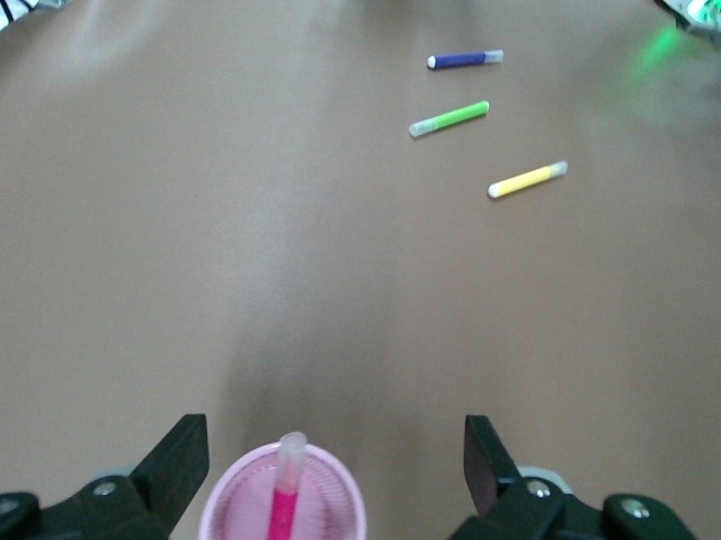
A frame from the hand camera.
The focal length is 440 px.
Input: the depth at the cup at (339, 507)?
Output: 11.4 inches.
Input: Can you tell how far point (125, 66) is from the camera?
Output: 19.3 inches.
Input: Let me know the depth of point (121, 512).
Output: 3.7 inches.
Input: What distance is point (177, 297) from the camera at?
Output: 15.1 inches.
